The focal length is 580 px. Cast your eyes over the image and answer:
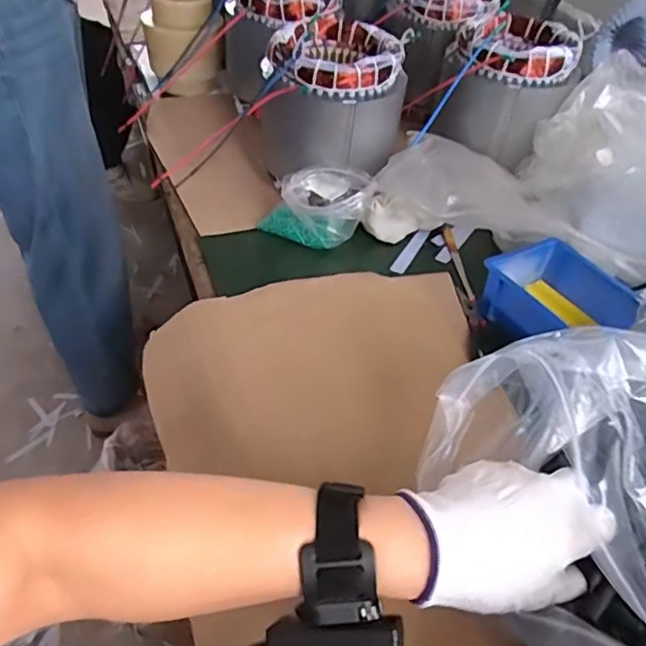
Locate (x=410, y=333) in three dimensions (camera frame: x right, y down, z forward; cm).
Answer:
(8.0, 1.0, 53.6)

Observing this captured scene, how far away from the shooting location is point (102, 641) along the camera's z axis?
102.3 centimetres

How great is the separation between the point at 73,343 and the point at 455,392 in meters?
0.879

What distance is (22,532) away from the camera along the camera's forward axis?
0.247m

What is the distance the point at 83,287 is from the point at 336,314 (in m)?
0.659

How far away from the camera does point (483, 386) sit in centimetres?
39.1

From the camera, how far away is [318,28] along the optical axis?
67.7cm

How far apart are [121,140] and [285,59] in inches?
67.90

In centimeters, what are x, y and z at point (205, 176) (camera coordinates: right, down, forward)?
(-14.2, -17.6, 69.8)

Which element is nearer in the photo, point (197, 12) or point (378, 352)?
point (378, 352)

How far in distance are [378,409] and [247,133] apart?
0.368 m

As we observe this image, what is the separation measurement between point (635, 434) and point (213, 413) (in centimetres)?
31.0

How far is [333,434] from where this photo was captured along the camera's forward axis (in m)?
0.466

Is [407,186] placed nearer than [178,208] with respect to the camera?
Yes

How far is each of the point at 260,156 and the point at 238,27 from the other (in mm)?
236

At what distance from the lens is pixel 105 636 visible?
3.392 feet

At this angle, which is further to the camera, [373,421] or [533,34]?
[533,34]

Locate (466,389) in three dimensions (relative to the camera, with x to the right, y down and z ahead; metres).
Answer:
(0.096, 0.045, 0.390)

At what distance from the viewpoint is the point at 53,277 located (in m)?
1.009

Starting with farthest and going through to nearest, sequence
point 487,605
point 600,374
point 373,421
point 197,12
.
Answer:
1. point 197,12
2. point 373,421
3. point 600,374
4. point 487,605

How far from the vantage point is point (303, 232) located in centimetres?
63.0

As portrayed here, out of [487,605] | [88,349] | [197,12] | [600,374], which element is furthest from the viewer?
[88,349]

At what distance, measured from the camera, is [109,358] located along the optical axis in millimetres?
1108
